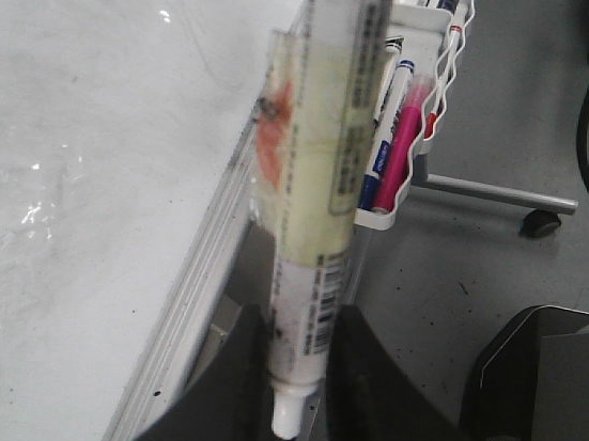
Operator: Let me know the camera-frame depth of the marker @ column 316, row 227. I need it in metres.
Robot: It's 0.099 metres away.
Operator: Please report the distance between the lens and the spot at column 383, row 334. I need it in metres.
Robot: The spot at column 383, row 334 sits about 1.055 metres away.
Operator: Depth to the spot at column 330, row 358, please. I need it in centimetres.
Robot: Maybe 10.2 centimetres.
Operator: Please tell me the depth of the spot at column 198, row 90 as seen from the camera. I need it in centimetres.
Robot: Roughly 23.0 centimetres.
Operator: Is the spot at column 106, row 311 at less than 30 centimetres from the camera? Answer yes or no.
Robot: Yes.
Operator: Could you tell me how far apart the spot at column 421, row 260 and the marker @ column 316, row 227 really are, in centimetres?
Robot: About 103.9 centimetres apart.
